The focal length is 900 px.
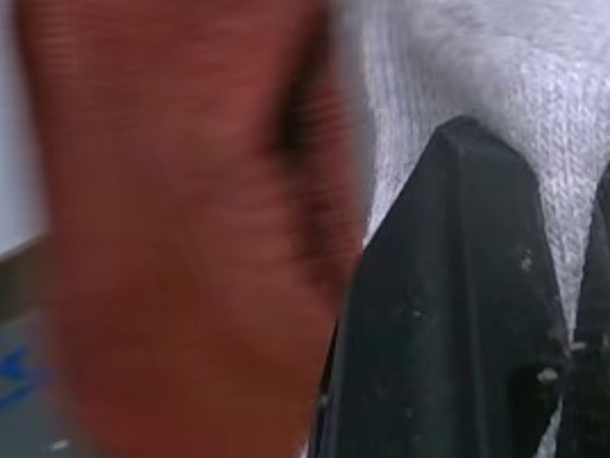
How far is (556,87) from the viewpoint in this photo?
3.11 inches

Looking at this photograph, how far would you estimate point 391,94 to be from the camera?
0.325 ft

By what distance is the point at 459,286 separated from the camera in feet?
0.20

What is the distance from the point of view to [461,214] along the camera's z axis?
67 millimetres

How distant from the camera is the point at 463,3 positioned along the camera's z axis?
8.9 cm

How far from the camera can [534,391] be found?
0.196ft

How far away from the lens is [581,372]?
0.07 meters
